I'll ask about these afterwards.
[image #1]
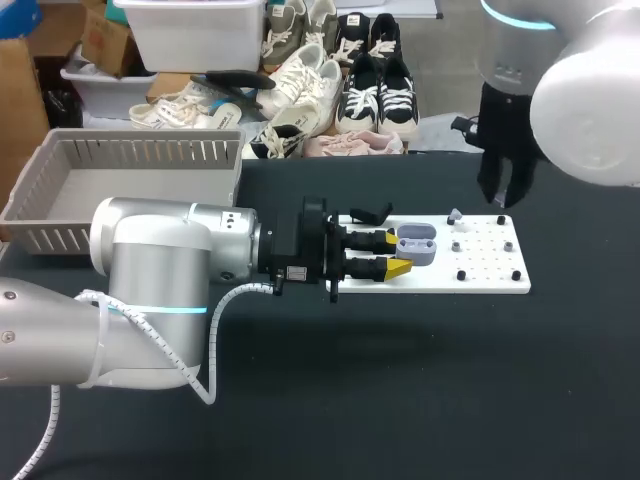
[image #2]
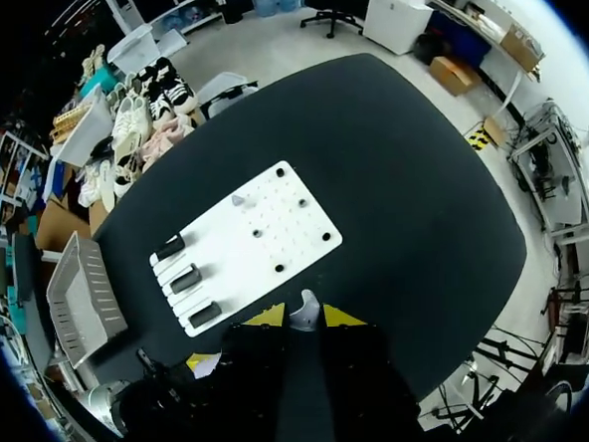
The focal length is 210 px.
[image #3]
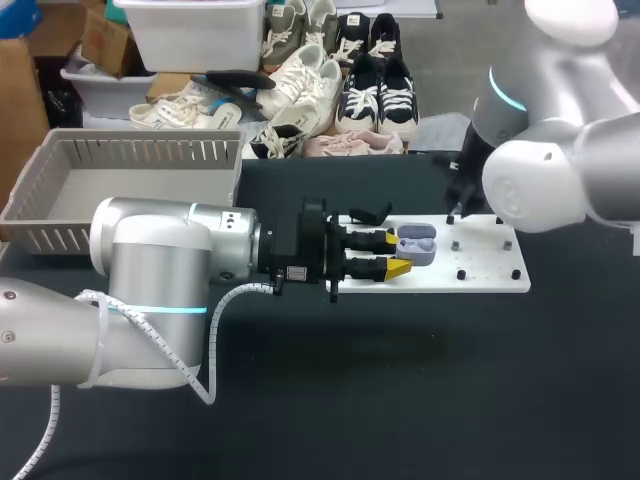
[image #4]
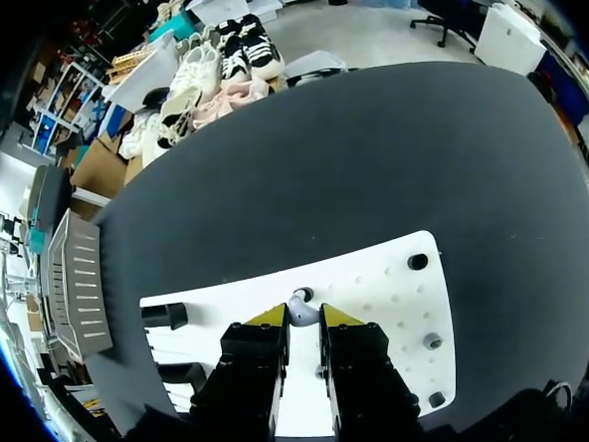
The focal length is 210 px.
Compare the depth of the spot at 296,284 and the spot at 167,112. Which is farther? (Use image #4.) The spot at 167,112
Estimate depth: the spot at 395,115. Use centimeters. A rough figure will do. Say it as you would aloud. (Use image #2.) Thirty-four centimetres
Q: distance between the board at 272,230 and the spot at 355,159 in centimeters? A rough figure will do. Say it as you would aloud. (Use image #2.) Eighteen centimetres
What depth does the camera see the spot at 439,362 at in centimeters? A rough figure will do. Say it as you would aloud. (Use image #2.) Twenty-five centimetres
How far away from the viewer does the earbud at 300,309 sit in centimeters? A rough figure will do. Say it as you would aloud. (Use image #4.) Ten centimetres
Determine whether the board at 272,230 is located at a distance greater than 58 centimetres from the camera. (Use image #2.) No
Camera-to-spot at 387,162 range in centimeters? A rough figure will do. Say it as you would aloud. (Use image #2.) Thirty-two centimetres
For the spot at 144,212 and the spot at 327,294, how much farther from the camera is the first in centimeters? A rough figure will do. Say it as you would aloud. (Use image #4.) Eight centimetres
